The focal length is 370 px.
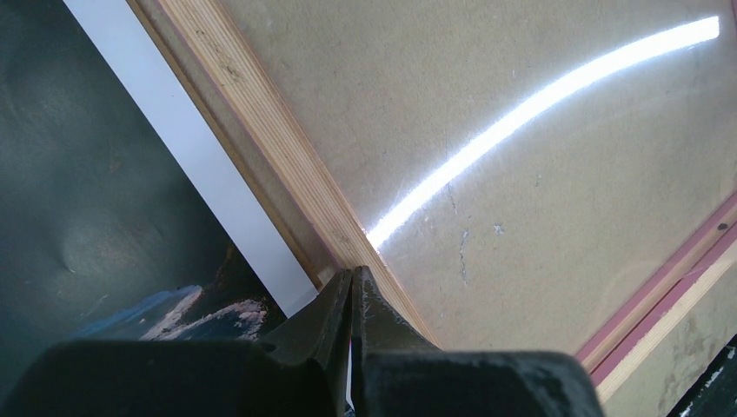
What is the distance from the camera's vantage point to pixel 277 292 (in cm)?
15.1

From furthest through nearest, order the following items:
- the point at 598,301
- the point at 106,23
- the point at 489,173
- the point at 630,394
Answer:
1. the point at 630,394
2. the point at 598,301
3. the point at 489,173
4. the point at 106,23

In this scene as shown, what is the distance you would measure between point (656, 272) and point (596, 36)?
0.544 feet

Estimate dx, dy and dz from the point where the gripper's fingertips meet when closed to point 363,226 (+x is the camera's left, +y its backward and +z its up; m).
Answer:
(-0.003, -0.021, 0.019)

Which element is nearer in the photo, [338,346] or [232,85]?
[338,346]

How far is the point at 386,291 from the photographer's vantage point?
0.540 feet

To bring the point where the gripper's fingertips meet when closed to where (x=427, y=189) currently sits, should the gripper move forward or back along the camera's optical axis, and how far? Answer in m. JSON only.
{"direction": "forward", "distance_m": 0.031}

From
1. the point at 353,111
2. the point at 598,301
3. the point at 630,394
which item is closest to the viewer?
the point at 353,111

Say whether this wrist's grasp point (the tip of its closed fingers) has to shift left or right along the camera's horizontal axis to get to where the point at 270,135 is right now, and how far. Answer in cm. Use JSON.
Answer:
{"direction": "left", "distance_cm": 3.1}

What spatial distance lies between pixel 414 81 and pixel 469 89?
31 millimetres

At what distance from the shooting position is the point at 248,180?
0.141 metres

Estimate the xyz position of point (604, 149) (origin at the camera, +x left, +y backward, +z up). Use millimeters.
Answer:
(-138, -221, 37)

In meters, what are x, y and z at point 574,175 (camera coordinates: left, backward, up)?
(-0.116, -0.214, 0.021)

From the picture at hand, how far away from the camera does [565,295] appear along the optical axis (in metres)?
0.225

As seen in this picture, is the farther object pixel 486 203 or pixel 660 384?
pixel 660 384

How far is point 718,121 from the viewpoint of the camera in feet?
0.850

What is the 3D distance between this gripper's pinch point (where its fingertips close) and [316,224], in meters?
0.025

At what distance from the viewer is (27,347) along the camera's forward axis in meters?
0.126

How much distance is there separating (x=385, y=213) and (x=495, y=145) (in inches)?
2.72

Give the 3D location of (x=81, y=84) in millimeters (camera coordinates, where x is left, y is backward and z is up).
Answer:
(94, -119, 41)

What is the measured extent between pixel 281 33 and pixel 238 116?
0.039 m

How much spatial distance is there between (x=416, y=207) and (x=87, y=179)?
129 millimetres

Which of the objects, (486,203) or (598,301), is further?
(598,301)

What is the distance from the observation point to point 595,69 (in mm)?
210

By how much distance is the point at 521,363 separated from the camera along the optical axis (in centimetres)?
3.2

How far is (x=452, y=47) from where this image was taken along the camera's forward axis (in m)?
0.174

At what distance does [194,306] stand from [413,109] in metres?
0.124
